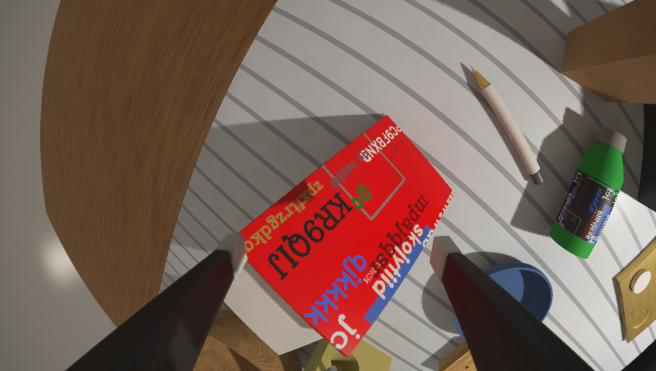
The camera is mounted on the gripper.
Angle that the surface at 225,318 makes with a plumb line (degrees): 20
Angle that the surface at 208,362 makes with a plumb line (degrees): 20
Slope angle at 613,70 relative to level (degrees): 90
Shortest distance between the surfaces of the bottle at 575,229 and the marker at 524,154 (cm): 2.8
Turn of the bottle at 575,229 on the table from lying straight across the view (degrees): 76
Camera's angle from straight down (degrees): 25
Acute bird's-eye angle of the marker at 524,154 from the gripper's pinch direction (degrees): 51
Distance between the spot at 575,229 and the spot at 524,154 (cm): 7.9
